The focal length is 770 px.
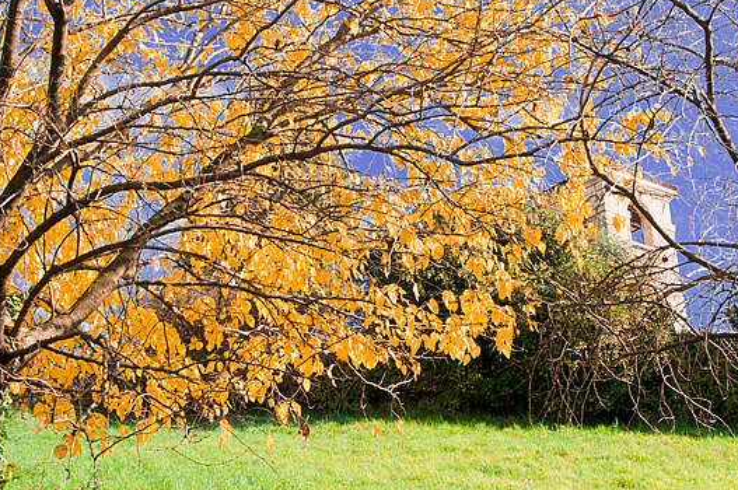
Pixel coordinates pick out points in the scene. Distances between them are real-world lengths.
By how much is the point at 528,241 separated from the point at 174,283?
2432 millimetres

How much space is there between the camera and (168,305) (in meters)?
5.29

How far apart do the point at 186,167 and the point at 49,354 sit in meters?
2.45

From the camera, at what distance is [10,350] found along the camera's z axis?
522cm

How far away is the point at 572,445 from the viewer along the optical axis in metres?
12.6

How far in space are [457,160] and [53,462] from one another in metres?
9.16

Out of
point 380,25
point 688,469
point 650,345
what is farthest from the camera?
point 688,469

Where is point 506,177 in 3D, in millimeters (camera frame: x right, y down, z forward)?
(1055, -522, 5842)

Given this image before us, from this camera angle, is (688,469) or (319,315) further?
(688,469)

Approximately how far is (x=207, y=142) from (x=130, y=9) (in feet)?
3.64

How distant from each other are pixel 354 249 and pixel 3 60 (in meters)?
2.71

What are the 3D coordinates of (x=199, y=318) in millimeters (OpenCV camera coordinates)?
(-1268, 548, 6034)

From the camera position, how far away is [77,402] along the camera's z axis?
21.3ft

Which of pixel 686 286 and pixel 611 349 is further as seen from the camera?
pixel 611 349

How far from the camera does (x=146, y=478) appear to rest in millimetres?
10852

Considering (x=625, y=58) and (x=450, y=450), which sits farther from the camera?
(x=450, y=450)

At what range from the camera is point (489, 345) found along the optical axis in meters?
14.7

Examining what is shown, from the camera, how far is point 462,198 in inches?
223

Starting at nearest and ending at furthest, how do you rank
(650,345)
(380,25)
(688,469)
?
(380,25)
(650,345)
(688,469)

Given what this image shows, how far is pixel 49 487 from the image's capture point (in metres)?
9.98

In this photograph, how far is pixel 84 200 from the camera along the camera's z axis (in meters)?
4.79

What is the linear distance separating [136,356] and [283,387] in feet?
18.1

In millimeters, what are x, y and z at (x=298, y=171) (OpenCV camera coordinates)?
(-478, -515, 5415)
